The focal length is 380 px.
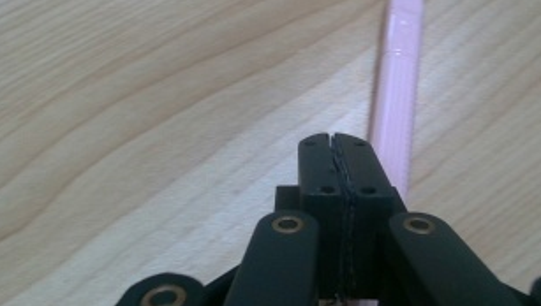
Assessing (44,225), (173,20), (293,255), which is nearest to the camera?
(293,255)

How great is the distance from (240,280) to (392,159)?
0.229 feet

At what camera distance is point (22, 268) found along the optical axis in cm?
11.0

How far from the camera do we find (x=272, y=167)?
119mm

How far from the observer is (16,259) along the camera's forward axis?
11.1 cm

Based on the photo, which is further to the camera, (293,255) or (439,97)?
(439,97)

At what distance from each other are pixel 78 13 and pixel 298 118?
86 mm

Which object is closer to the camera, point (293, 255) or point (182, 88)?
point (293, 255)

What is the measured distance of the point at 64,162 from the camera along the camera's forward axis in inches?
4.76

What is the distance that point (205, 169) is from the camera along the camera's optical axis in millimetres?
119

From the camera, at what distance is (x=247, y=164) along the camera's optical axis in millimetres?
119

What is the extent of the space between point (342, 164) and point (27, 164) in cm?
9.4

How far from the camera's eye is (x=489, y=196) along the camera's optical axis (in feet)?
0.372

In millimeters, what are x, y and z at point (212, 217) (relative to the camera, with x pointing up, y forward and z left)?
(-19, 113, 17)

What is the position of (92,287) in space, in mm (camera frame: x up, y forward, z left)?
(-37, 107, 48)

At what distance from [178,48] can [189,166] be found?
0.043 metres

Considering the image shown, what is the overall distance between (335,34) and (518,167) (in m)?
0.077

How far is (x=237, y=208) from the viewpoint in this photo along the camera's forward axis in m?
0.114

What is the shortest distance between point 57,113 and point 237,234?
69 mm

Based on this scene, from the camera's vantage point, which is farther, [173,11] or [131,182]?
[173,11]

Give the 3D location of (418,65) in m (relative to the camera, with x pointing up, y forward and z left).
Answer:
(0.030, 0.130, -0.051)

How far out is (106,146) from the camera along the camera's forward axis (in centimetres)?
12.3

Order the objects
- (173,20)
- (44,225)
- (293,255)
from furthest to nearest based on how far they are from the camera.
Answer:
(173,20) → (44,225) → (293,255)
